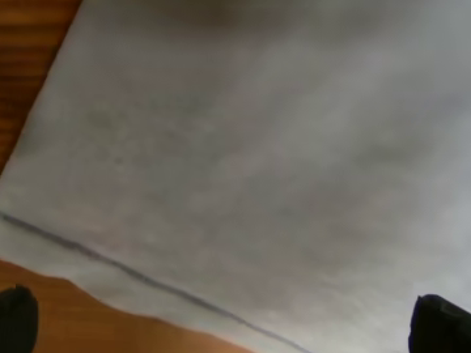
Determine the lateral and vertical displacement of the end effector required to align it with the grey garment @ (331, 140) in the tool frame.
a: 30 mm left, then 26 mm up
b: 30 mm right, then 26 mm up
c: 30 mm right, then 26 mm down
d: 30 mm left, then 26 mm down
b
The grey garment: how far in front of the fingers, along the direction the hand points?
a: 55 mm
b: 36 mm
b
